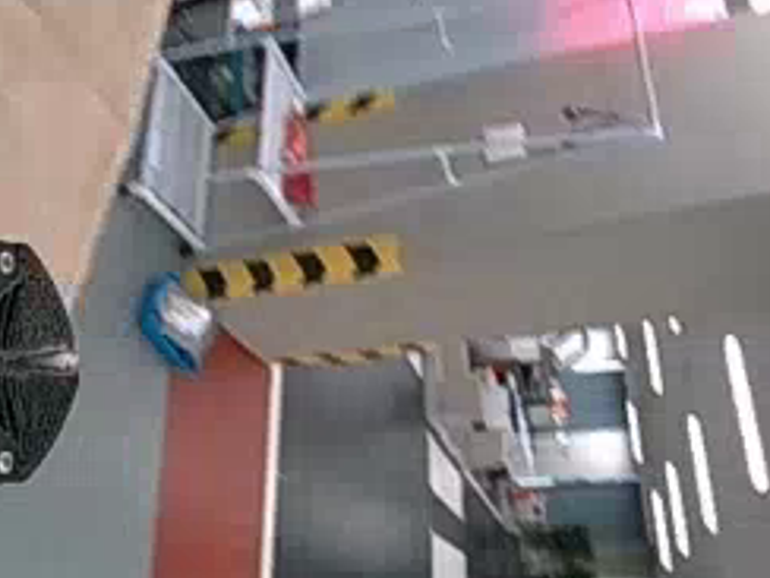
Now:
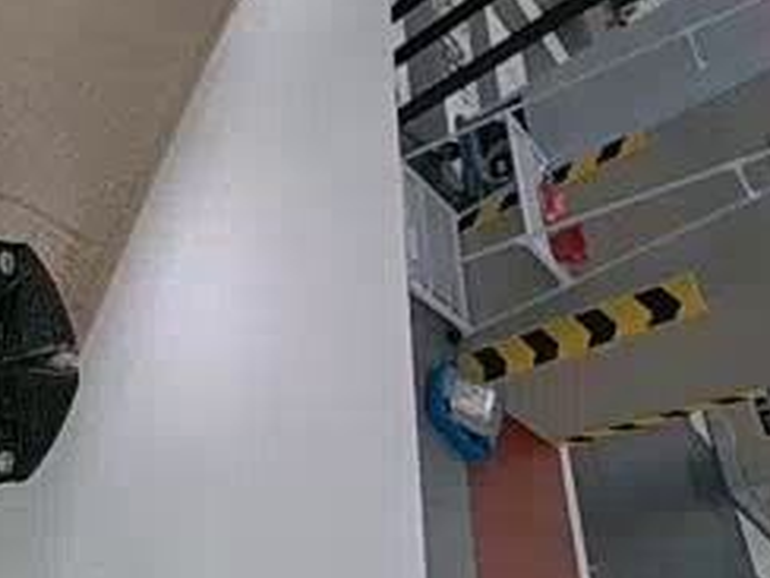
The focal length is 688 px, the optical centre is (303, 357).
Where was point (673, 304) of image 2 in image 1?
[373, 261]
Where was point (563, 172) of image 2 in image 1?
[315, 113]
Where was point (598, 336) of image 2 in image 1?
[309, 276]
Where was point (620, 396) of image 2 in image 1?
[326, 331]
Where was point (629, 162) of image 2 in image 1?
[373, 120]
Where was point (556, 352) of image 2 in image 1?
[273, 283]
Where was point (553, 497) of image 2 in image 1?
[256, 411]
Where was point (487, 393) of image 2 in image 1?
[201, 312]
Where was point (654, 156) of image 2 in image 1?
[396, 120]
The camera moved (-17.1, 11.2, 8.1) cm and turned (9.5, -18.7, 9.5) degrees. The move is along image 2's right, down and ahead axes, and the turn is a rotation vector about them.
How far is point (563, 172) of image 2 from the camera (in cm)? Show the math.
In image 1: (315, 113)
Lens distortion: small
Without the rotation = (315, 113) rotated by (-9.5, 18.7, -9.5) degrees = (510, 209)
Disparity in x = 510 − 563 = -53 px
Pixels from centre = 510 − 303 = 207 px
Depth = (focal length × move right − pixels from centre × move ahead) ÷ disparity = (688 × (-17.1) − 207 × 8.1) ÷ (-53) = (-11764.8 − 1676.7) ÷ (-53) = -13441.5 ÷ (-53) = 253.6 cm
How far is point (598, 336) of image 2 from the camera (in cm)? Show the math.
In image 1: (309, 276)
Lens distortion: small
Without the rotation = (309, 276) rotated by (-9.5, 18.7, -9.5) degrees = (536, 370)
Disparity in x = 536 − 598 = -62 px
Pixels from centre = 536 − 303 = 233 px
Depth = (focal length × move right − pixels from centre × move ahead) ÷ disparity = (688 × (-17.1) − 233 × 8.1) ÷ (-62) = (-11764.8 − 1887.3) ÷ (-62) = -13652.1 ÷ (-62) = 220.2 cm
